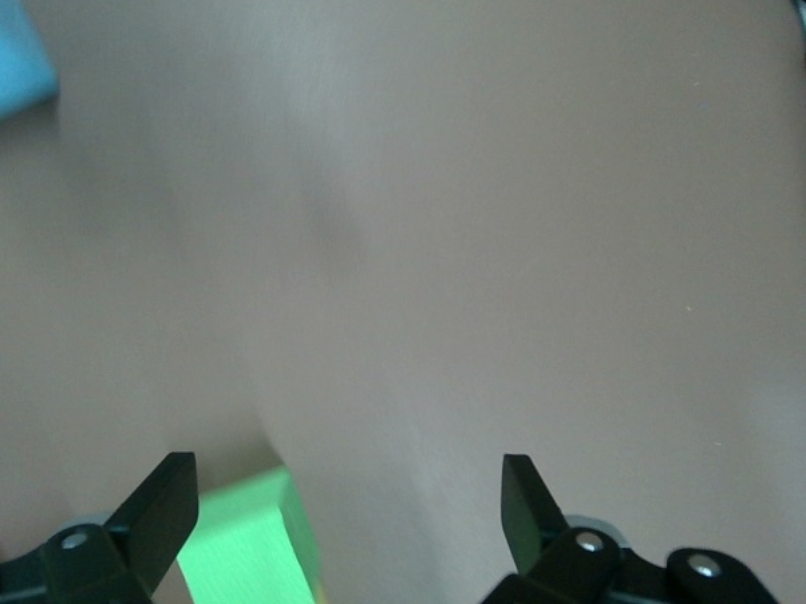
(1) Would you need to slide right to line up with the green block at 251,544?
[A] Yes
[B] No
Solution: [B]
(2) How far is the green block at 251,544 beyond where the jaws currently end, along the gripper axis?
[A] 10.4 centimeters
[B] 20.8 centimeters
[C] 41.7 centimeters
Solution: [A]
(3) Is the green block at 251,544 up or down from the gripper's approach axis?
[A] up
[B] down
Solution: [B]
